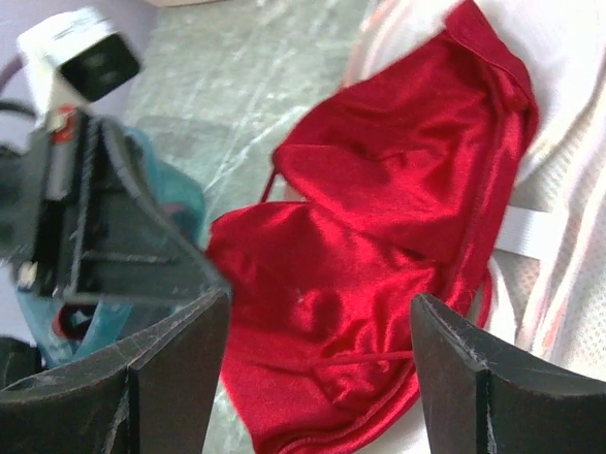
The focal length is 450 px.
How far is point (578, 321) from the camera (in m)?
0.208
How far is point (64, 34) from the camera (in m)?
0.244
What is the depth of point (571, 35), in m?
0.219
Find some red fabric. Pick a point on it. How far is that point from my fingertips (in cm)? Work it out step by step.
Where the fingertips would meet: pixel (319, 302), depth ≈ 14.9 cm
Red fabric: pixel (400, 155), depth ≈ 24.8 cm
Forward = object depth - fingertip depth = 24.8 - 14.9 = 9.9 cm
Right of the fingertips ≈ 4.1 cm
Down from the fingertips ≈ -6.9 cm
Straight-line distance = √(forward² + right² + down²) = √(9.9² + 4.1² + (-6.9)²) = 12.7 cm
